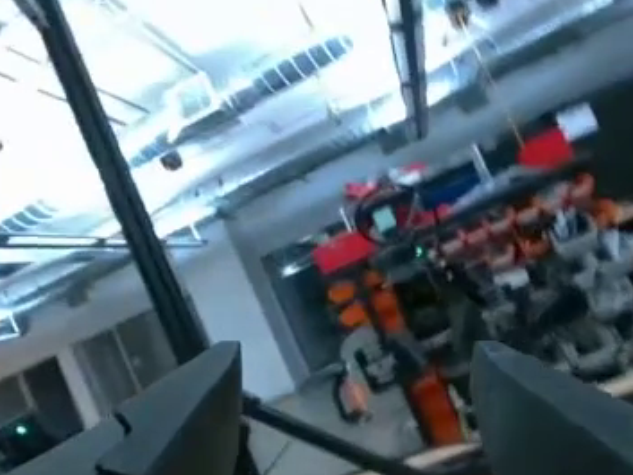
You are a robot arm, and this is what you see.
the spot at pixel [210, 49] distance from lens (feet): 13
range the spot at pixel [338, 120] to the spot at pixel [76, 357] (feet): 10
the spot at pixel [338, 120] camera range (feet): 17
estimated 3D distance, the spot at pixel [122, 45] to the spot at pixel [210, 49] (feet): 2
